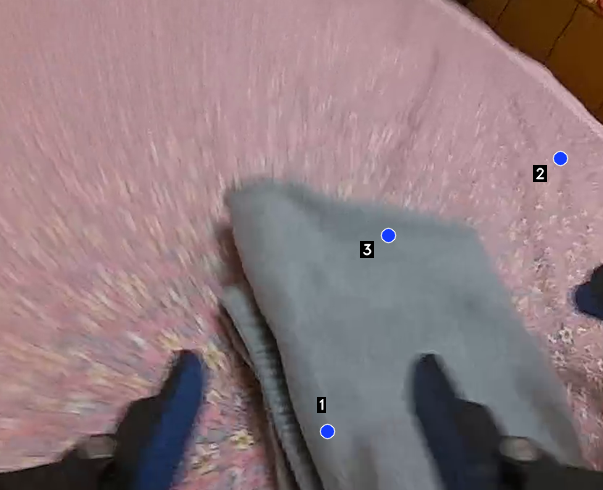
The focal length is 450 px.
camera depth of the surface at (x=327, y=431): 7.0 inches
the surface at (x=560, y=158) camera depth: 19.9 inches
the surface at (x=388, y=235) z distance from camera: 11.1 inches
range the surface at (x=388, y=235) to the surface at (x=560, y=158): 14.7 inches
